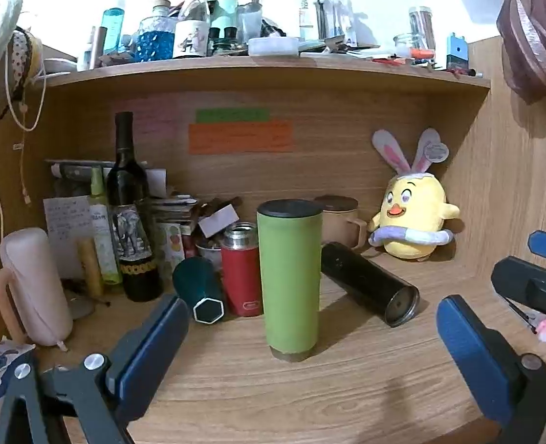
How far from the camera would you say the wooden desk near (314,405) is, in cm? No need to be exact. 26 cm.
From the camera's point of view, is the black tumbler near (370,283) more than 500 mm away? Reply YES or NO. NO.
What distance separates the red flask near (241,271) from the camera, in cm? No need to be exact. 39 cm.
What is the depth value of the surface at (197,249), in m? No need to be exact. 0.55 m.
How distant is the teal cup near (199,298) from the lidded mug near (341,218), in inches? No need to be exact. 12 in.
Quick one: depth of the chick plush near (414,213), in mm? 520 mm.
